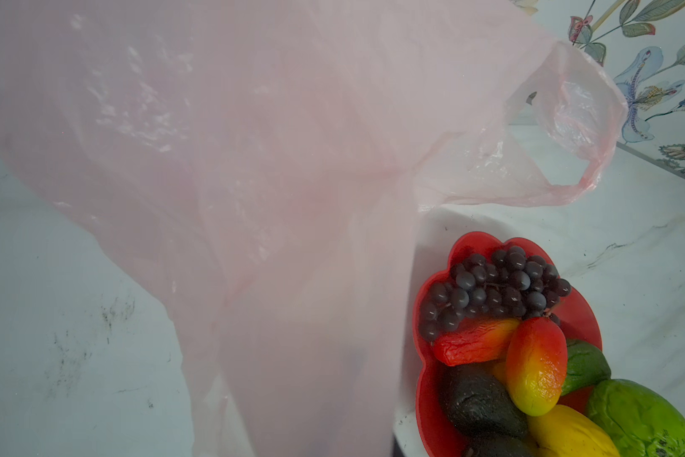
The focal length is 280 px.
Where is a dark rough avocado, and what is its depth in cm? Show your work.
Position in the image: (480, 410)
Edge pixels: (454, 426), (505, 388)
Size in the image = sqrt((505 - 454)**2 + (426 - 388)**2) = 64 px
Physical size ~ 5.7 cm
Distance = focal length * physical size / size in the image = 280 * 5.7 / 64 = 24.9 cm
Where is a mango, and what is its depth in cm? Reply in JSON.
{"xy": [537, 350], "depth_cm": 24.8}
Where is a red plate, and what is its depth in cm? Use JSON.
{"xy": [444, 442], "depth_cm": 23.9}
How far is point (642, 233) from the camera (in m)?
0.50
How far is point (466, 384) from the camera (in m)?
0.25
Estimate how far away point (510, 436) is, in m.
0.23
